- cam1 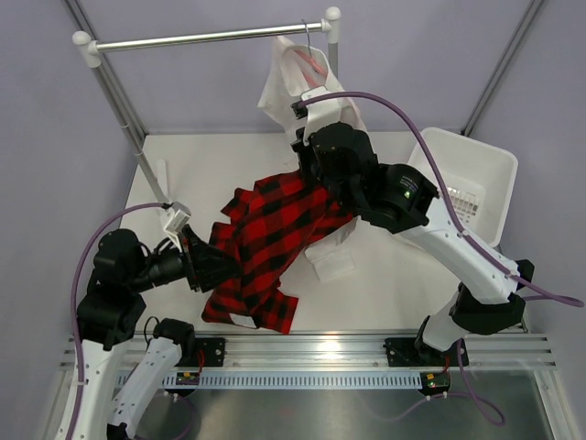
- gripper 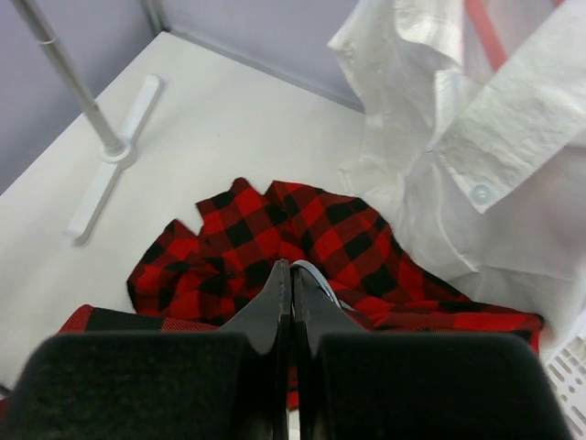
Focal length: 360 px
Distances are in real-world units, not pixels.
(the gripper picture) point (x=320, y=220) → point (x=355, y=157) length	18.2 centimetres
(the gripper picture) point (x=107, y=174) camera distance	62.9 centimetres
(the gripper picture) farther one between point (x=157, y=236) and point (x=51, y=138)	Point (x=51, y=138)
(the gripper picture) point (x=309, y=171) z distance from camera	67.2 centimetres
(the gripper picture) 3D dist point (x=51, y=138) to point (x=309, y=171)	50.5 centimetres
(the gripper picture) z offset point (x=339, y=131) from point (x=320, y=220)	13.6 centimetres
